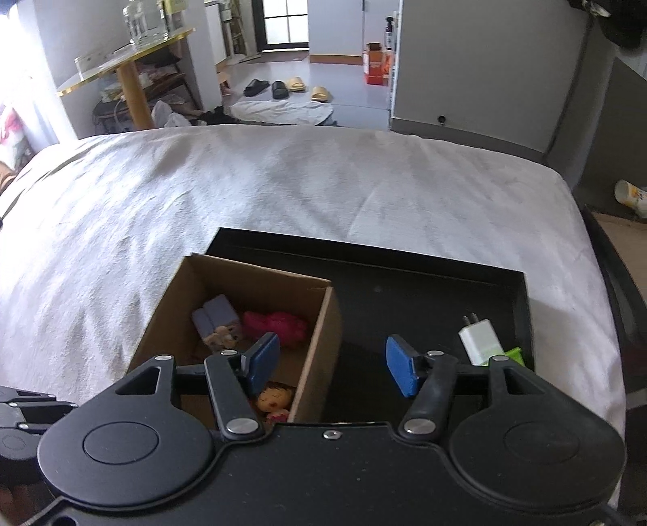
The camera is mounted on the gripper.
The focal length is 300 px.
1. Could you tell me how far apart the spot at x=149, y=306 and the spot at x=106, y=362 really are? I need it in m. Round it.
0.10 meters
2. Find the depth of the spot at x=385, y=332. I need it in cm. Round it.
33 centimeters
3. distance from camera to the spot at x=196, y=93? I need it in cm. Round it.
142 centimeters
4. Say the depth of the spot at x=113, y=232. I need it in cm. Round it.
45 centimeters
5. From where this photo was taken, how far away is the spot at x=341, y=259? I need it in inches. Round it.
15 inches
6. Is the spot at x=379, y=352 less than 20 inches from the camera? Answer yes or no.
yes
